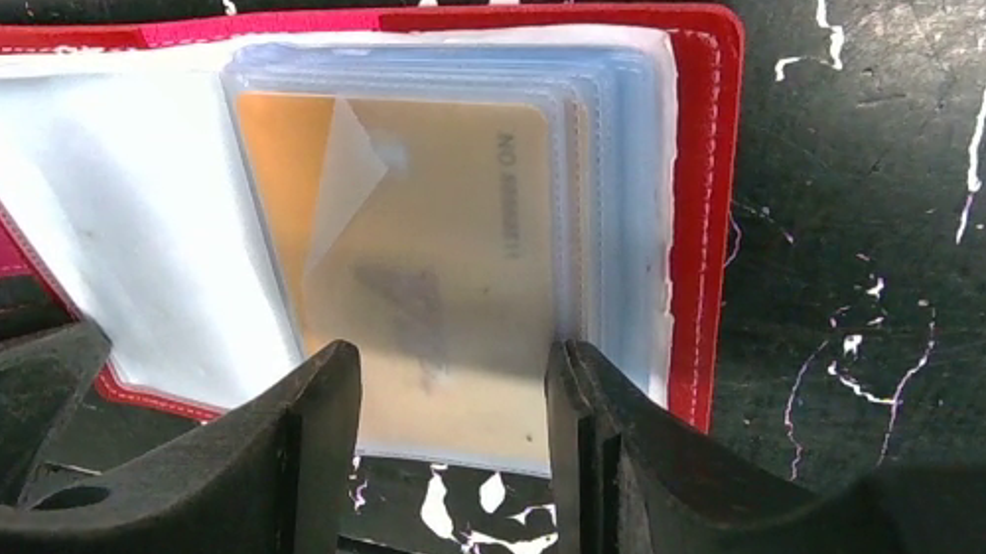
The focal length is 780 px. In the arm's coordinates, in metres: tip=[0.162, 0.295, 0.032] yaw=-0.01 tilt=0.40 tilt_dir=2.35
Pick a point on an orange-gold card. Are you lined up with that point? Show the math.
Orange-gold card: pixel (407, 209)
Where the gripper would land: (458, 341)
Offset right in the picture ≈ -0.008 m
Offset up in the picture ≈ 0.029 m
Picture right, in the arm's axes = (cos(yaw), sin(yaw)) = (cos(-0.01), sin(-0.01)) = (1.000, -0.010)
Picture up, in the arm's axes = (-sin(yaw), cos(yaw)) = (0.010, 1.000)
Move = offset right × picture right + offset up × picture up = -0.008 × (1.000, -0.010) + 0.029 × (0.010, 1.000) = (-0.008, 0.029) m
Goal = tip + move = (0.162, 0.295) + (-0.008, 0.029) = (0.154, 0.324) m
Length of the move = √((-0.008)² + 0.029²) = 0.030 m
Lined up (within 0.02 m)? 0.030 ≥ 0.02, so no
